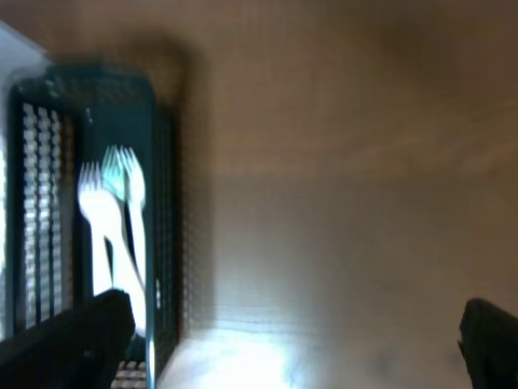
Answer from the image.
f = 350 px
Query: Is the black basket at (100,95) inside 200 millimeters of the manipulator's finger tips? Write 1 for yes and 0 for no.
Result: 0
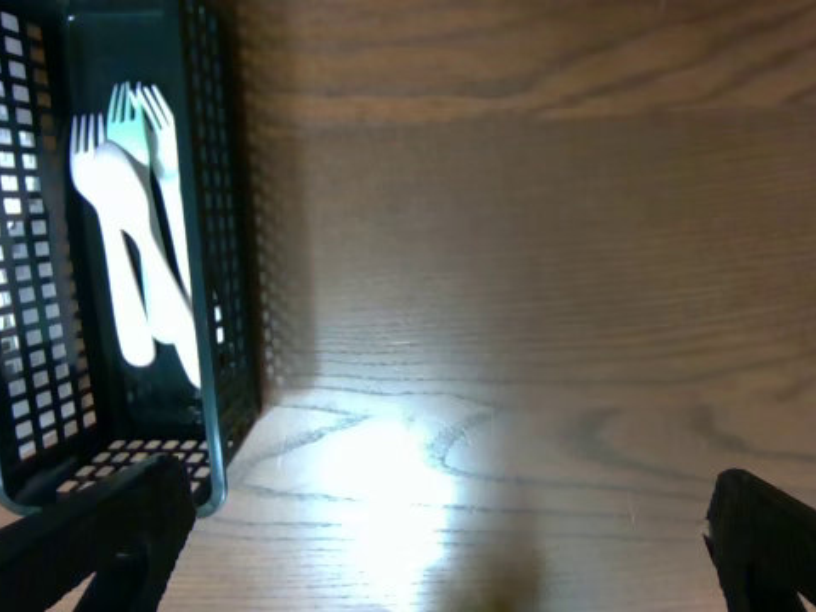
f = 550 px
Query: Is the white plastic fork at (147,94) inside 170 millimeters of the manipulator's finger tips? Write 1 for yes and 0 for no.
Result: 0
